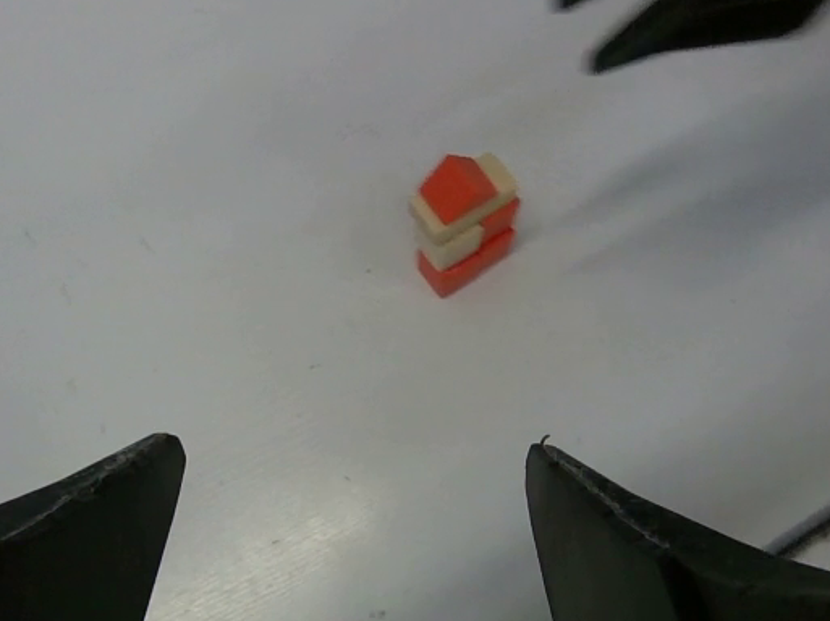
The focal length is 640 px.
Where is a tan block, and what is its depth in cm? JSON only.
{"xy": [442, 254], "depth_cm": 38.2}
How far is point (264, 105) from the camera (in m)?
0.476
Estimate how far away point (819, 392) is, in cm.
40.5
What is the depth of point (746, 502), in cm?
38.8
